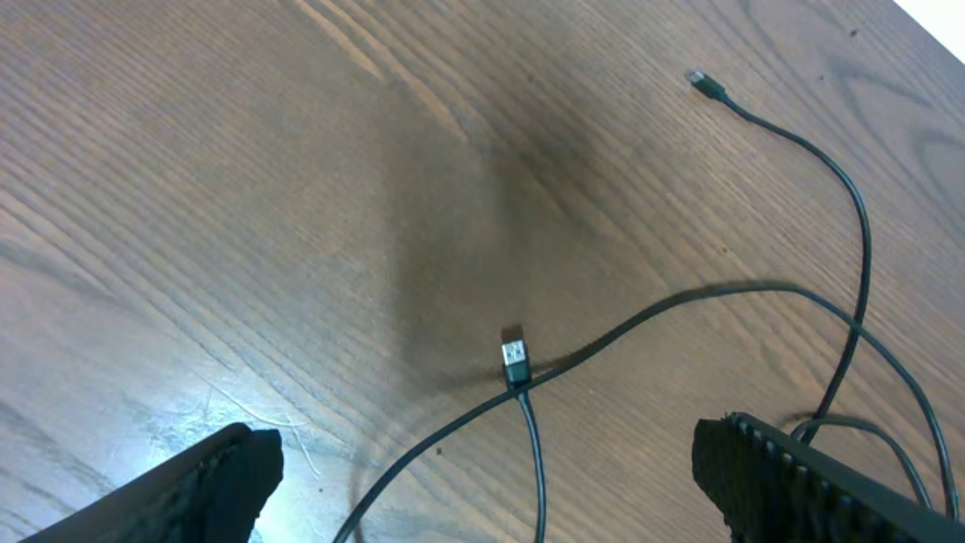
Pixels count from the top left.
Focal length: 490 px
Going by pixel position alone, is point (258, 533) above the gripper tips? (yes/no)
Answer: no
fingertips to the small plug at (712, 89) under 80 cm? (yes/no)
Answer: yes
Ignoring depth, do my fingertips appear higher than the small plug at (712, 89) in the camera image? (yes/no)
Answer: no
